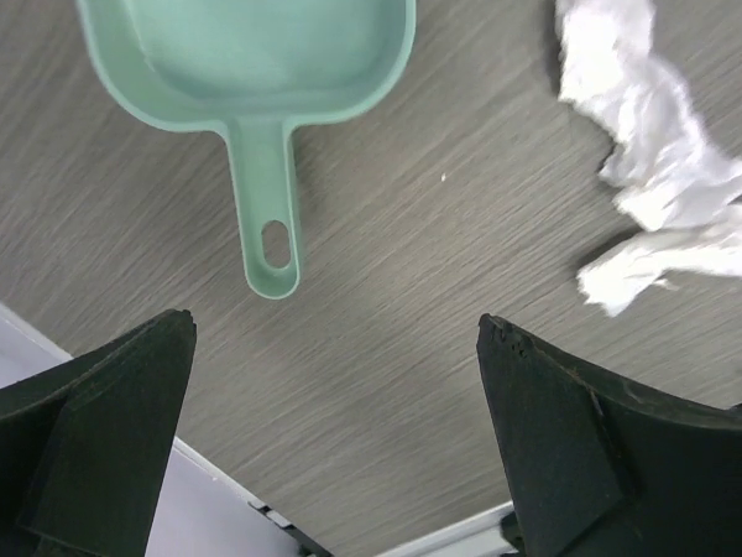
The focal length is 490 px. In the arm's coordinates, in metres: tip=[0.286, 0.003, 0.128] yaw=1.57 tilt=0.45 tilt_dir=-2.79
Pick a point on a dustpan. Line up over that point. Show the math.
Dustpan: pixel (249, 52)
Going straight down, the gripper lands at: (374, 202)
Offset right in the image ≈ -0.059 m
Offset up in the image ≈ 0.071 m
Image right, in the arm's axes = (cos(yaw), sin(yaw)) = (cos(1.57), sin(1.57)) = (0.001, 1.000)
Image up, in the arm's axes = (-sin(yaw), cos(yaw)) = (-1.000, 0.001)
Move = offset right * image right + offset up * image up = -0.059 * (0.001, 1.000) + 0.071 * (-1.000, 0.001) = (-0.071, -0.059) m
Goal = tip + move = (0.286, 0.003) + (-0.071, -0.059) = (0.215, -0.056) m
Distance to move = sqrt((-0.071)^2 + (-0.059)^2) = 0.092 m
Lined up before moving (within 0.02 m)? 0.092 >= 0.02, so no
